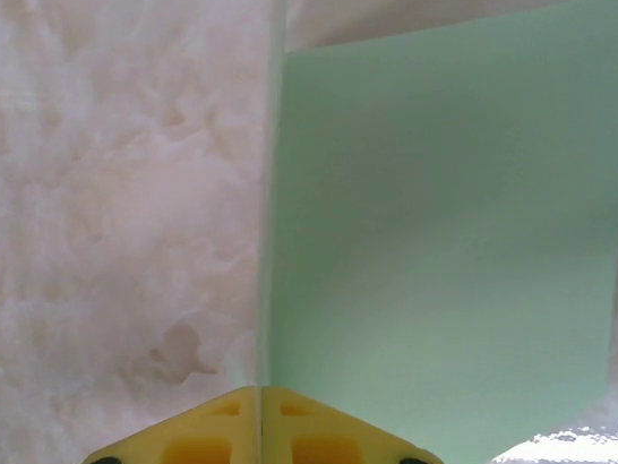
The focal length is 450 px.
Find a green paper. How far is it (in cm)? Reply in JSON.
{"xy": [447, 194], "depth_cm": 12.4}
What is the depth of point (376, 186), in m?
0.14
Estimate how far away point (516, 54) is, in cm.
11.0
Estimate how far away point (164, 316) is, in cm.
21.3
